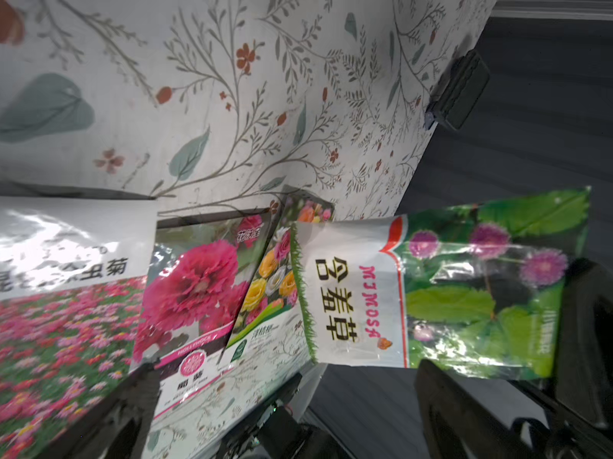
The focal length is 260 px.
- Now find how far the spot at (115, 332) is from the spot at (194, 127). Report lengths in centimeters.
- Close to 12.3 cm.
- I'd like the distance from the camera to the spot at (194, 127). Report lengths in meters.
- Around 0.133 m.
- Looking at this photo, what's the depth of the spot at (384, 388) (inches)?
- About 25.6 in from the camera.
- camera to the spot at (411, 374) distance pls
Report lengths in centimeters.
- Close to 61.7 cm.
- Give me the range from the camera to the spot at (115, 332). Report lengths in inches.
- It's about 5.7 in away.
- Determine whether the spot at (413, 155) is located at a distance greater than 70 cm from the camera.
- no
